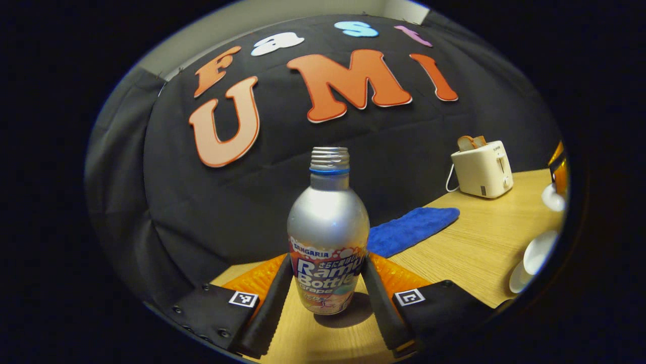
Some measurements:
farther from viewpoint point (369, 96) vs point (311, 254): point (369, 96)
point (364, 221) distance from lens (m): 0.108
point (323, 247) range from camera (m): 0.097
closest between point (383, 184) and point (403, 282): point (403, 282)
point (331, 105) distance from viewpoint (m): 0.411
